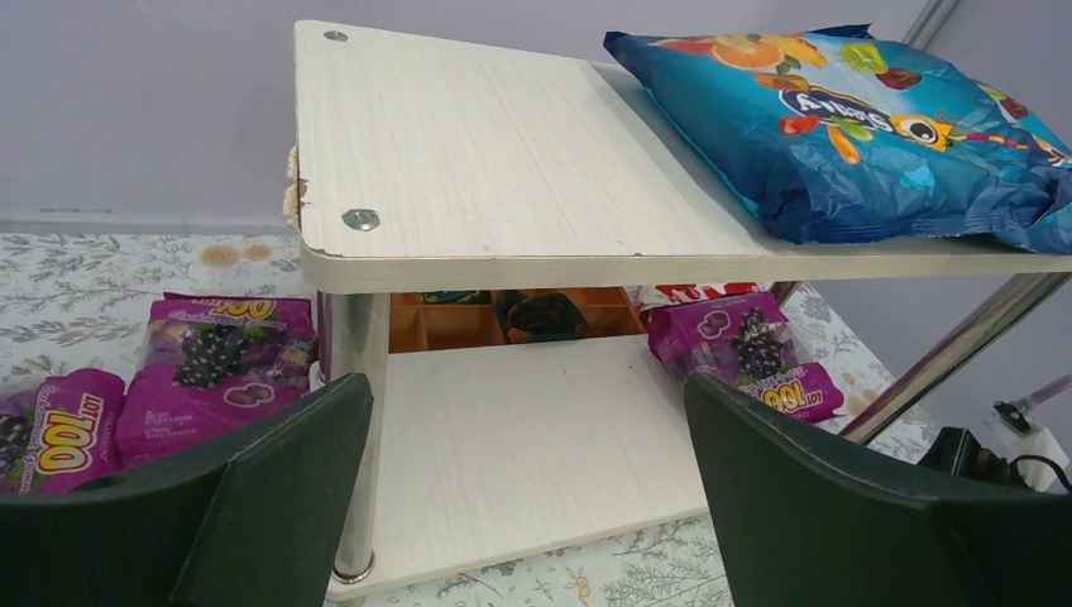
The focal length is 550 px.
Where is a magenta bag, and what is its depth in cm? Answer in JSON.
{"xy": [723, 335], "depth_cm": 53.5}
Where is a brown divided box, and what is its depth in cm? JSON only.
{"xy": [430, 325], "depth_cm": 57.9}
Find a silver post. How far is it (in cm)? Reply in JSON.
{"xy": [1025, 291], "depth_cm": 38.1}
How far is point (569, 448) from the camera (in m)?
0.474
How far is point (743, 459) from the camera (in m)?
0.108
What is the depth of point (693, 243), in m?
0.221
